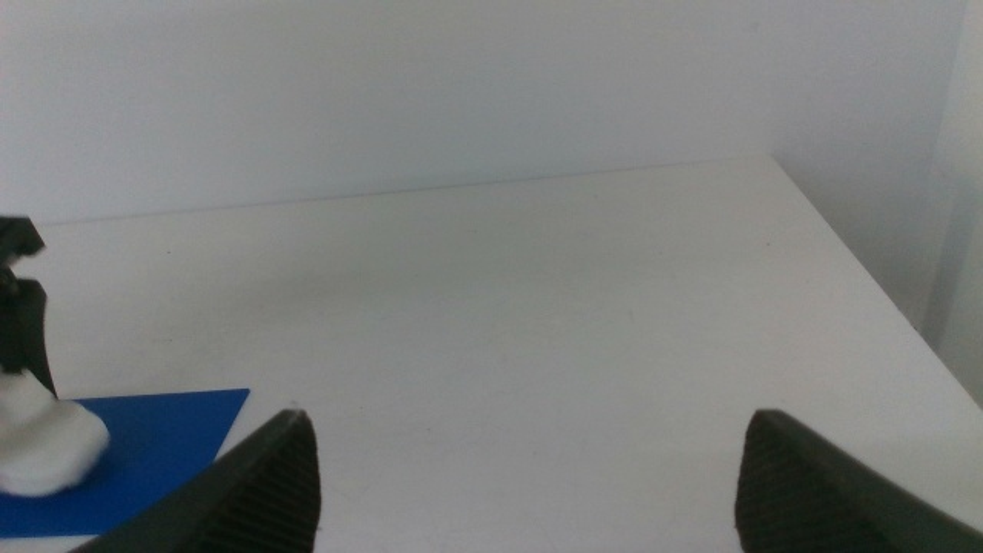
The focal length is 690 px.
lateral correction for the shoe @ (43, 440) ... left
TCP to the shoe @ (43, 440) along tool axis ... 7.3 inches
